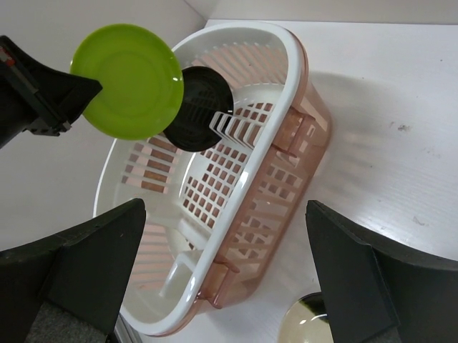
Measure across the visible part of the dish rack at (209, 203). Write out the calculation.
Real size ≈ 38.4 cm
Edge pixels: (131, 324), (278, 27)
Size in the image = √((278 − 131)² + (324 − 27)²) = 331 px
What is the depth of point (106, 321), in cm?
10.6
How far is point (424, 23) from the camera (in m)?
0.374
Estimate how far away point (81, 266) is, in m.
0.088
